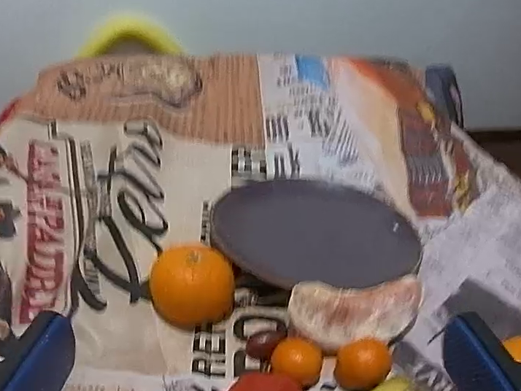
### Hey, can you tell me if the orange near (192, 278) is wider than 150 millimetres?
No

### Which way across the photo must the dark round plate near (289, 232) be dragged so that it reaches the orange near (192, 278)? Answer right or left.
Left

